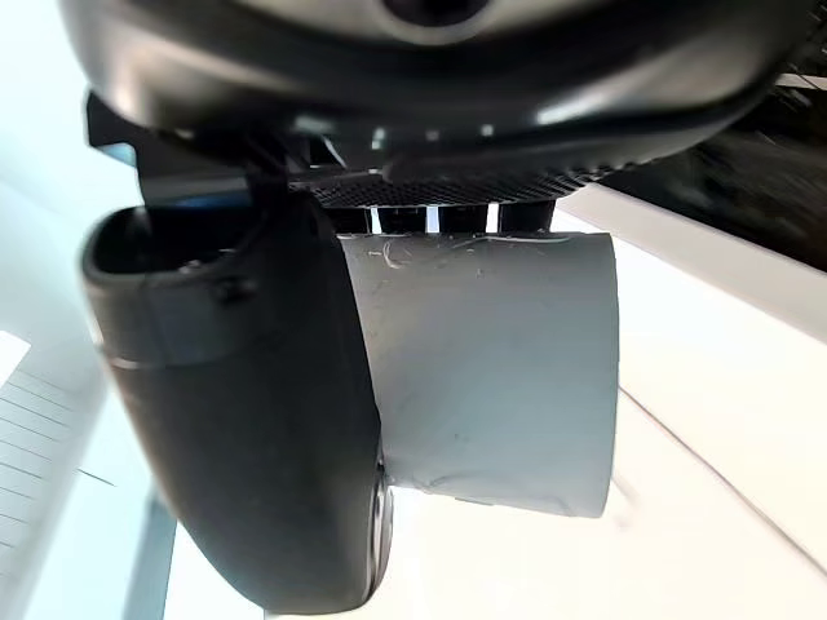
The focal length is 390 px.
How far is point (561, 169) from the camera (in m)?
0.06
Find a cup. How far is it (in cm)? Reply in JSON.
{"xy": [498, 376], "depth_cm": 8.2}
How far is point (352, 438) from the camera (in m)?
0.07
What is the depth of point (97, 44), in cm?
4.1
